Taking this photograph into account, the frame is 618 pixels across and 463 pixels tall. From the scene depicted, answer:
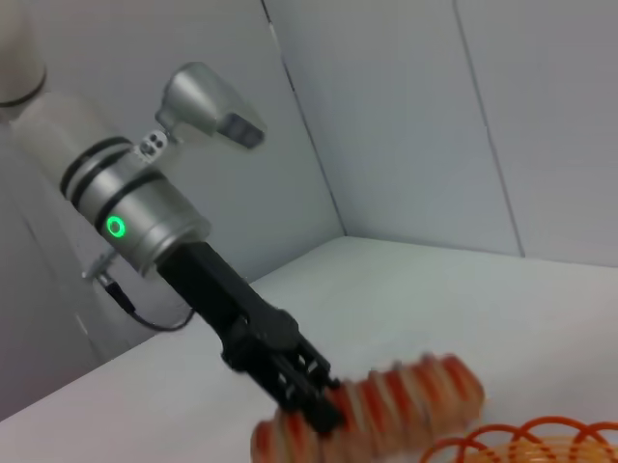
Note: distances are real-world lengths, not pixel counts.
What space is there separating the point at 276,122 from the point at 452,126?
390 mm

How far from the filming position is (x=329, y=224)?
3.363ft

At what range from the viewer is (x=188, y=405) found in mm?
611

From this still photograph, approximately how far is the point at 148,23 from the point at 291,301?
0.46 metres

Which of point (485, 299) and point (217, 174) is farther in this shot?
point (217, 174)

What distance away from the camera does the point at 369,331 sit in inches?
24.08

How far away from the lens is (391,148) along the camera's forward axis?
775 mm

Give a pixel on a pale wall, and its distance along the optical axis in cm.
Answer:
(405, 115), 71.6 cm

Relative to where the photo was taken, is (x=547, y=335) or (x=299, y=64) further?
(x=299, y=64)

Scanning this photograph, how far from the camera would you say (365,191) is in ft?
2.94

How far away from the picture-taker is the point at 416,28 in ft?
2.07

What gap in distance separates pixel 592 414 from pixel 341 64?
22.24 inches

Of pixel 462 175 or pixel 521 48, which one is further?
pixel 462 175

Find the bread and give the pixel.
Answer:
[405,399]

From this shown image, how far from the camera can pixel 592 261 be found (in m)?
0.56

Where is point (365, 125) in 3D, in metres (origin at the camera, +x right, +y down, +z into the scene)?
(0.069, -0.149, 0.813)

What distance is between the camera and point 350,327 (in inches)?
25.17

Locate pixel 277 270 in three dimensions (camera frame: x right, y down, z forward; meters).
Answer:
(-0.063, 0.063, 0.975)

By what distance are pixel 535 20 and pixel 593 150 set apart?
0.394ft
